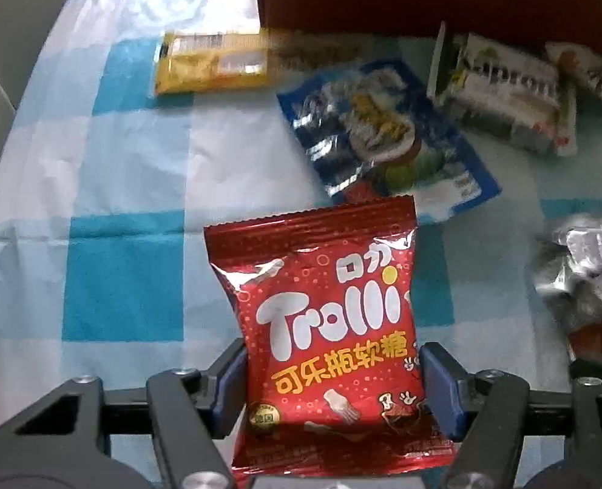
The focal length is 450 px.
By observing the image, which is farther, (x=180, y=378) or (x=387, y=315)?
(x=387, y=315)

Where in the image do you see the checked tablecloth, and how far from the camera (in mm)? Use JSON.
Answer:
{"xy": [125, 284], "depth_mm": 180}

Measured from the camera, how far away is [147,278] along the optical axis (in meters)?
0.181

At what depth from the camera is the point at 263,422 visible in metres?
0.133

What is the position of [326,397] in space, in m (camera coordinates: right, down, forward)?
(0.008, 0.048, 0.136)

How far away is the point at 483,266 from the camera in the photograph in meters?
0.187

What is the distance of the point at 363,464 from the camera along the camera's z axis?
0.130m

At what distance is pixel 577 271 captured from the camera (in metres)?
0.169

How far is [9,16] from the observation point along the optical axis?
30.6 cm

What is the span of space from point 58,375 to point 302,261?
11.5 centimetres

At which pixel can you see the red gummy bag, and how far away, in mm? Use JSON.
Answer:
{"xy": [328, 309], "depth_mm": 145}

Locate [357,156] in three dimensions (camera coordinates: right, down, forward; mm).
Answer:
(24, -38, 192)

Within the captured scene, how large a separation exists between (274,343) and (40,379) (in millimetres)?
108

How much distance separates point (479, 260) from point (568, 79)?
0.444 feet

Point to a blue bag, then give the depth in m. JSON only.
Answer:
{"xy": [380, 134], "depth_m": 0.194}

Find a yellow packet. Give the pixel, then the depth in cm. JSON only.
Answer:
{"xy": [212, 60], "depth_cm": 21.7}

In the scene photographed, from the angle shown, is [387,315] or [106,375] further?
[106,375]

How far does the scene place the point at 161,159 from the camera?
0.202 metres

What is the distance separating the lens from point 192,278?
7.16 inches

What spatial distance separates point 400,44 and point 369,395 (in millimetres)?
193

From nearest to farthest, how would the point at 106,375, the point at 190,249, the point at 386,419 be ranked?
the point at 386,419 → the point at 106,375 → the point at 190,249
